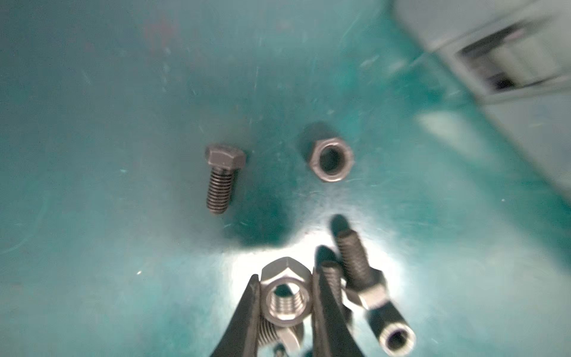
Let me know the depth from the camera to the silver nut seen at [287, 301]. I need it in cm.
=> 9.0
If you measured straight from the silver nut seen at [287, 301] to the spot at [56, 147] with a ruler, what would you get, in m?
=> 0.137
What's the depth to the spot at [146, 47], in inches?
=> 3.9
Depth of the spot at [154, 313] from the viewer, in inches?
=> 4.6
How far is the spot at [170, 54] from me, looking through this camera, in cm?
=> 10.0
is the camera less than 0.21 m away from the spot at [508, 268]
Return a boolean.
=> true
